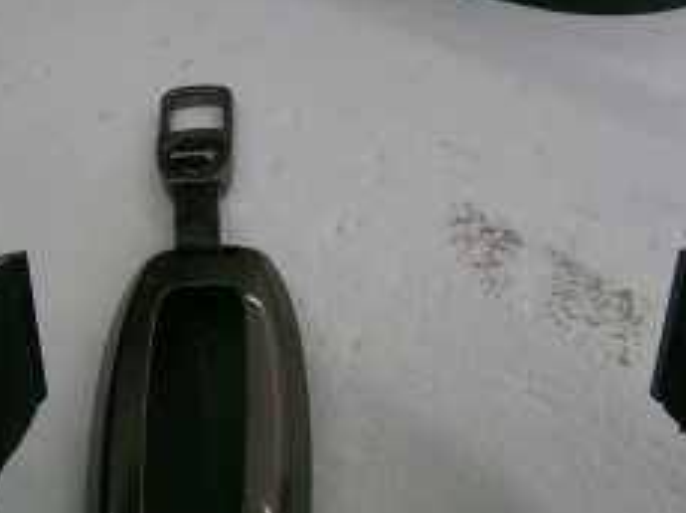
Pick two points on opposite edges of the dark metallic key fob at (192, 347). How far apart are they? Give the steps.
Actual span ≈ 3.8 cm
Endpoints: (108, 347), (299, 347)
Span in the image = 299 − 108 = 191 px
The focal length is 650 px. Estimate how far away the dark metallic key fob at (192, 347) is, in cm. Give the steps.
Distance from the camera = focal length × actual span / span in the image = 650 × 3.8 / 191 = 12.9 cm
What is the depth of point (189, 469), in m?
0.118
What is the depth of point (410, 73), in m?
0.200
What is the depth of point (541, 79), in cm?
19.7
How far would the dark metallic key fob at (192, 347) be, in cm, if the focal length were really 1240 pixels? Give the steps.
Distance from the camera = focal length × actual span / span in the image = 1240 × 3.8 / 191 = 24.7 cm
